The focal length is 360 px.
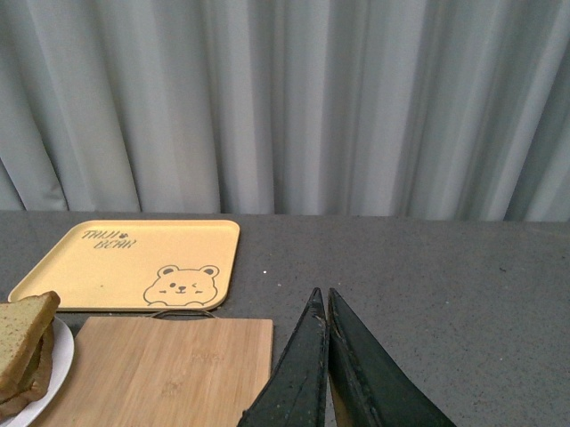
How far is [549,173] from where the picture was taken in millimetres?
646

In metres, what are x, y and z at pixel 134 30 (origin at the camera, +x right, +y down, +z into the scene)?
(-0.235, -0.291, 0.545)

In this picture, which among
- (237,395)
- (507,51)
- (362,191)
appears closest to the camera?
(237,395)

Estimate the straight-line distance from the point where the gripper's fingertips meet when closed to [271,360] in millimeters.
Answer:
336

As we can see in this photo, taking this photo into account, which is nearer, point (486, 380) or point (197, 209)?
point (486, 380)

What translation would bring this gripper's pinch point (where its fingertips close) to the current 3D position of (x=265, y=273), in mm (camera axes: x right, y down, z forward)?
(-38, 64, 449)

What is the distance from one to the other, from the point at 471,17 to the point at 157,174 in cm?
59.4

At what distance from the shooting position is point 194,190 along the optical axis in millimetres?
685

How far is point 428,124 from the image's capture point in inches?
25.63

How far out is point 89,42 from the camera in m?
0.552

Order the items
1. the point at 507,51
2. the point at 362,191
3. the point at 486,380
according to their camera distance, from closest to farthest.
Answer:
the point at 486,380 < the point at 507,51 < the point at 362,191

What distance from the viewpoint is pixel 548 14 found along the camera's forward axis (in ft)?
1.729

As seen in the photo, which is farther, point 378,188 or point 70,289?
point 378,188

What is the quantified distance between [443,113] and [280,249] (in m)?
0.377

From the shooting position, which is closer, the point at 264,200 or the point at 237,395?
the point at 237,395

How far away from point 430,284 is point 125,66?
1.973ft

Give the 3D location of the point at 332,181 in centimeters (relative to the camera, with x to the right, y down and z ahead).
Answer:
(9.3, -7.1, 70.1)

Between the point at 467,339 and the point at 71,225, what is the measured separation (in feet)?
2.268

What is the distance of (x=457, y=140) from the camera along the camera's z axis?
62.3 cm

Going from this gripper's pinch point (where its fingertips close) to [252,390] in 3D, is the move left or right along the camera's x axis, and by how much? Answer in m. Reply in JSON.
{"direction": "left", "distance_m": 0.042}

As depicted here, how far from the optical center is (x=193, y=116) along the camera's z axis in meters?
0.613

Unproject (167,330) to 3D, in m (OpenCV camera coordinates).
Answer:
(-0.144, 0.138, 0.432)

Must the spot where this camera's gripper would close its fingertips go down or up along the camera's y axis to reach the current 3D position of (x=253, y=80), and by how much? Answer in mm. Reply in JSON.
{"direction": "up", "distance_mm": 249}

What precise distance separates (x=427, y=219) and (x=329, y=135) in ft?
0.888

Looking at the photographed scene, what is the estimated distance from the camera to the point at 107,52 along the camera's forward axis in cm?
57.8

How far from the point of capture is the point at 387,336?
0.441 metres

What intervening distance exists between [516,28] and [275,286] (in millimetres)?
548
